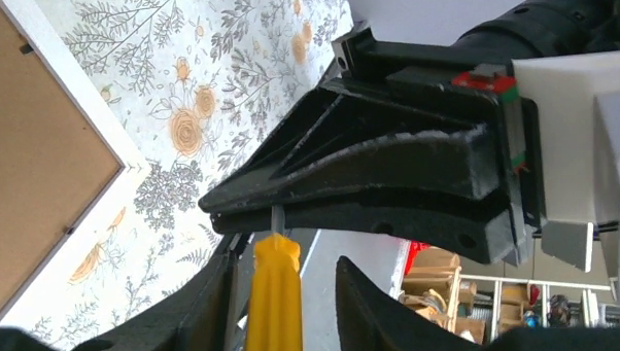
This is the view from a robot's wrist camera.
Does the surface at (119, 300) lie beyond 500 mm of the camera? Return JSON.

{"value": false}

The surface at (192, 208) closer than 200 mm to the lens? Return JSON.

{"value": false}

Between the surface at (252, 88) and the surface at (35, 266), which is further from where the shot was taken? Return JSON.

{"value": "surface at (252, 88)"}

Compute the depth of the surface at (255, 186) in camera coordinates. Report lengths in millimetres. Return JSON.

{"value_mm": 187}

How far is the surface at (255, 186) away from the surface at (35, 266), in millimetres? Return JSON.

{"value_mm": 149}

how far away is the surface at (192, 208) from the surface at (523, 315)
Report lengths in millimetres. Return JSON.

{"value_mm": 4332}

How far back from the lens is the surface at (523, 315), in millimetres? Return JSON.

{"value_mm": 4008}

